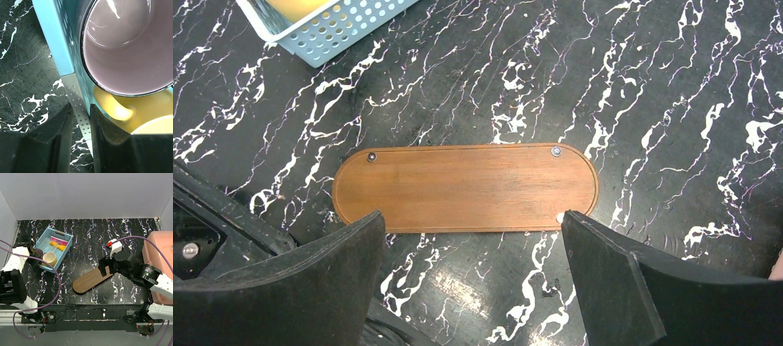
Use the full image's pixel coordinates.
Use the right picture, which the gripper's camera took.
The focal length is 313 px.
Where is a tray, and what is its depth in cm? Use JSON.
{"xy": [461, 174], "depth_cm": 36.2}
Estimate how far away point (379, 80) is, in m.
0.42
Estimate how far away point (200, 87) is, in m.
0.43
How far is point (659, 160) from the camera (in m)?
0.38
